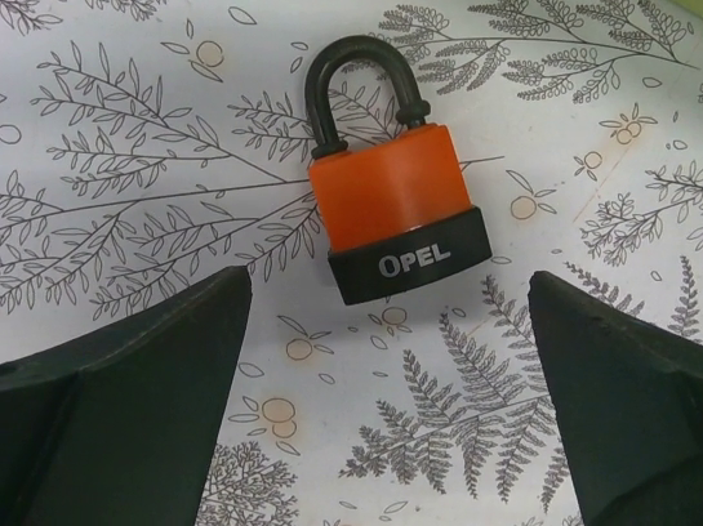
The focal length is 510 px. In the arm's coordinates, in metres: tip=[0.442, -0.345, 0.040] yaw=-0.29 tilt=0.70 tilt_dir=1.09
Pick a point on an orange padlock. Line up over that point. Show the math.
Orange padlock: pixel (404, 226)
Going straight down, the gripper lands at: (387, 282)
Error right in the picture ~ 0.004 m
Error up in the picture ~ 0.018 m
Picture right, in the arm's axes = (cos(yaw), sin(yaw)) = (cos(-0.29), sin(-0.29)) = (0.958, -0.286)
Picture up, in the arm's axes = (-sin(yaw), cos(yaw)) = (0.286, 0.958)
Move = error right * picture right + error up * picture up = 0.004 * (0.958, -0.286) + 0.018 * (0.286, 0.958) = (0.009, 0.016) m
New position = tip + move = (0.442, -0.345) + (0.009, 0.016) = (0.451, -0.329) m
Distance to move = sqrt(0.009**2 + 0.016**2) = 0.018 m
Lined up before moving (within 0.02 m)? 0.018 < 0.02, so yes
